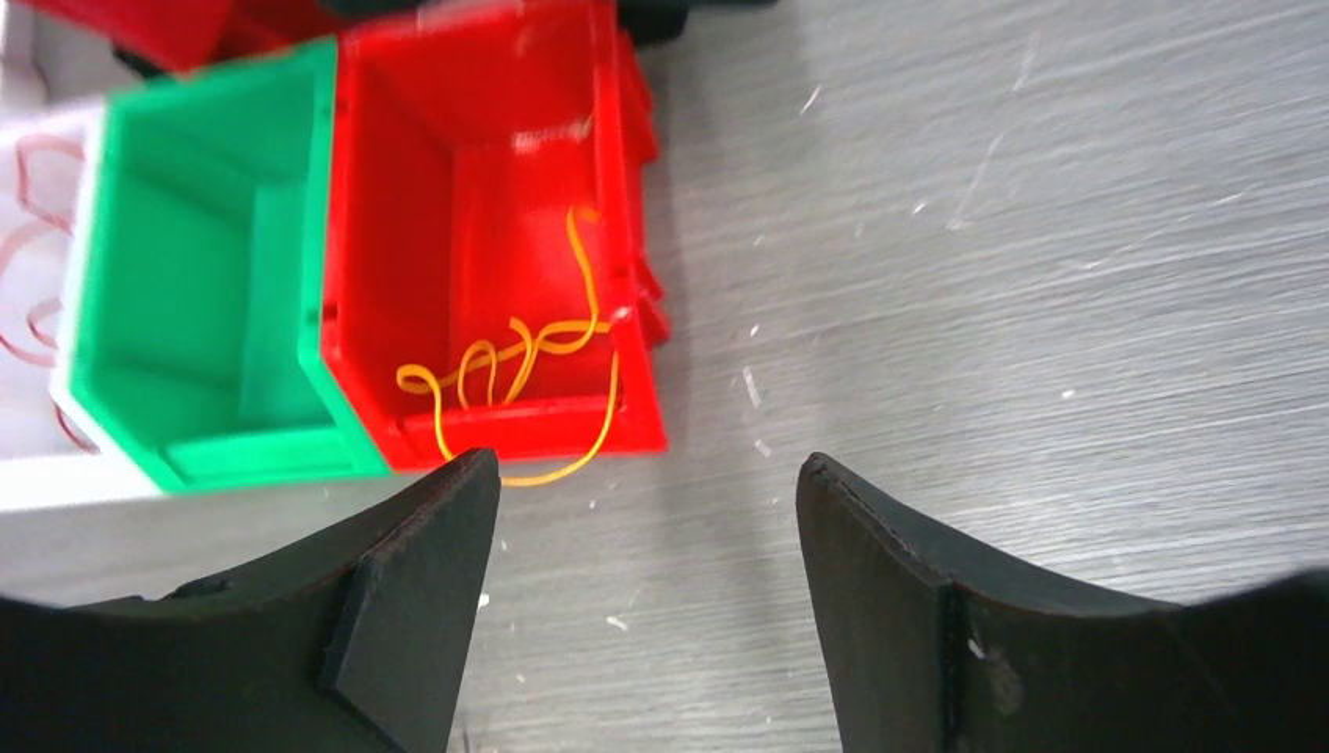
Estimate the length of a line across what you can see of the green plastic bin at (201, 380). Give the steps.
Physical size ≈ 18.2 cm
Opposite edges: (186, 80), (236, 486)
Size in the image = √((236 - 186)² + (486 - 80)²) = 409 px
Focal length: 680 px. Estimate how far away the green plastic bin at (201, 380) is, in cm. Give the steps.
Distance = focal length × physical size / size in the image = 680 × 18.2 / 409 = 30.3 cm
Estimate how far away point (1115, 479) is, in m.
0.251
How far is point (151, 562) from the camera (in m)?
0.345
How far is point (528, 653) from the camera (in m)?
0.290
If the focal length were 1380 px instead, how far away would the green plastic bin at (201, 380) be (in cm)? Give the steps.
Distance = focal length × physical size / size in the image = 1380 × 18.2 / 409 = 61.4 cm
